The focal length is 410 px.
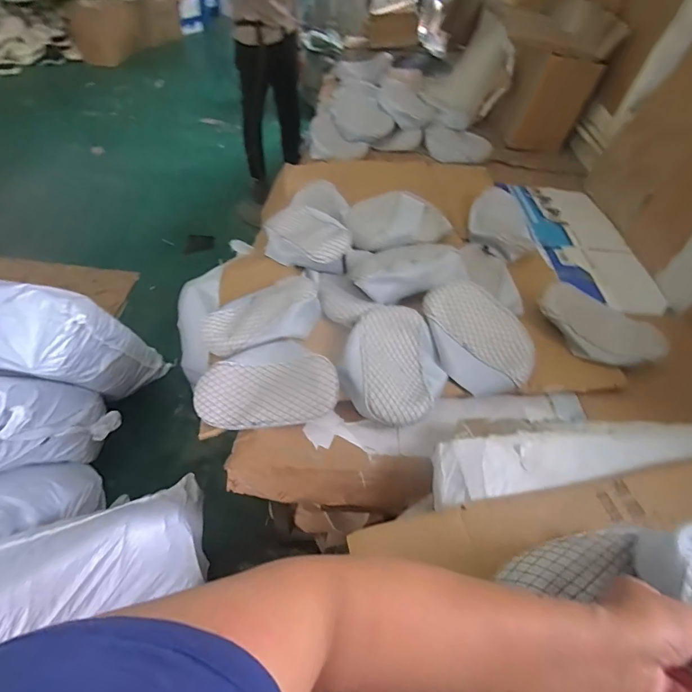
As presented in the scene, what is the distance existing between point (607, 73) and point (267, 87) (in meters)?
1.611

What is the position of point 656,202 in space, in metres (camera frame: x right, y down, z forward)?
(0.919, -0.425, 1.221)

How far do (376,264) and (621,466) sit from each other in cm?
72.4

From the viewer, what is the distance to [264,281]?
3.810 ft

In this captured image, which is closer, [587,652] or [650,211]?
[587,652]

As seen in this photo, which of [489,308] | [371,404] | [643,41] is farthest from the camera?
[643,41]

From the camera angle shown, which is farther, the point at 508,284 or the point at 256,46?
the point at 256,46

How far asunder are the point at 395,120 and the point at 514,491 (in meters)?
1.587

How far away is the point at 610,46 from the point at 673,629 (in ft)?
6.353

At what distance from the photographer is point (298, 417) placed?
2.772ft

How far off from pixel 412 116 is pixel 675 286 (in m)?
1.185

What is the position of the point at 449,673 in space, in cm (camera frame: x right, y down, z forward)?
(6.6, 20.9, 26.3)

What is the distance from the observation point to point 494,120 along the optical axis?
1.821 m

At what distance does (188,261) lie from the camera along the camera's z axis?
7.703 ft

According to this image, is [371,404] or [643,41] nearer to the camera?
[371,404]

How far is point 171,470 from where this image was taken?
1.511 m

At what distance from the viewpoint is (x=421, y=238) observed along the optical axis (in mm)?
1216

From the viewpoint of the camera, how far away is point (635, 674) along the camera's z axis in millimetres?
270

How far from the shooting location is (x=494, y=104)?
1.805 m

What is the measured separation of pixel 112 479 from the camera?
144.2cm

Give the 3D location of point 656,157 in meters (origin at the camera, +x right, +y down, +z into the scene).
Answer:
(1.009, -0.613, 1.339)

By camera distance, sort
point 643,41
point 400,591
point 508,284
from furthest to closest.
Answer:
1. point 643,41
2. point 508,284
3. point 400,591

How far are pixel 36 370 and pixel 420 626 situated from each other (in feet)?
4.162
